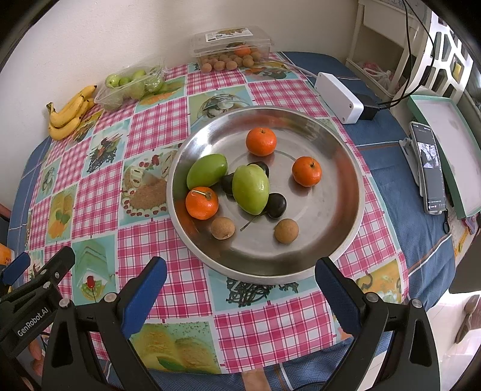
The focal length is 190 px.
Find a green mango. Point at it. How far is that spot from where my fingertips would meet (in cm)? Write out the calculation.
Where the fingertips would meet: at (241, 257), depth ≈ 12.9 cm
Green mango: at (209, 168), depth ≈ 20.7 cm
Ahead = object depth - fingertip depth = 20.7 - 12.9 = 7.8 cm
Right of the fingertips ≈ -3.5 cm
Down from the fingertips ≈ -8.0 cm
Distance = √(ahead² + right² + down²) = √(7.8² + (-3.5)² + (-8.0)²) = 11.7 cm
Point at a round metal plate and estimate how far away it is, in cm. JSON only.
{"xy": [328, 210], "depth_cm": 20.8}
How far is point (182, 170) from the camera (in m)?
0.218
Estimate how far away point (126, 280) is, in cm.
19.2
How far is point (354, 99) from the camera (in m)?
0.225
